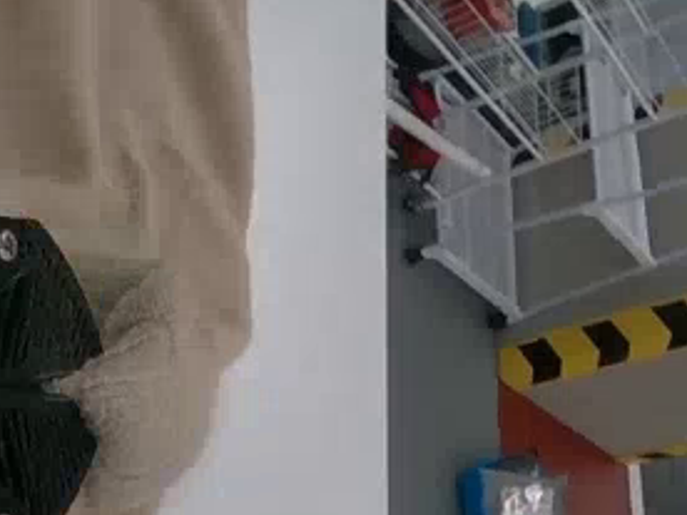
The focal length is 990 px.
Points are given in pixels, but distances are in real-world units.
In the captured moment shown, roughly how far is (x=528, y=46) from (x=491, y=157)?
0.302 m

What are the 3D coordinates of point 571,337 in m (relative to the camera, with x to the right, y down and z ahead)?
(0.582, 0.205, 2.465)

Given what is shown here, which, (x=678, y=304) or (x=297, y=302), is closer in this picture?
(x=297, y=302)

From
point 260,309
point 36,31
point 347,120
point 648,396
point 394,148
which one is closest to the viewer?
point 36,31

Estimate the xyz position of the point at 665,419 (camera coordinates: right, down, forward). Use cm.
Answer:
(92.2, 46.2, 270.9)

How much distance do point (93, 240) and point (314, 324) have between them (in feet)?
0.595

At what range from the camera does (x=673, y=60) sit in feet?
8.132

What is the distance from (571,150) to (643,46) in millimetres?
351

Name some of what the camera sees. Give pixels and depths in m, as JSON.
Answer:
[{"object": "towel", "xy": [98, 65], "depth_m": 0.509}]

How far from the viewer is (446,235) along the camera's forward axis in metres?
2.375

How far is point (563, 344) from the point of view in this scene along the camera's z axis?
8.126 ft

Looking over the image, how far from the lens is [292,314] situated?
598 mm

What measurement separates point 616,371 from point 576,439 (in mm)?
443

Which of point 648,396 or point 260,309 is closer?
point 260,309

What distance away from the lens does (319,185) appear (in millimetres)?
664

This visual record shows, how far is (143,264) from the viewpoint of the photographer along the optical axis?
475 millimetres

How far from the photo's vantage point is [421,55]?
2390mm

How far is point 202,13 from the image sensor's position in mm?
573
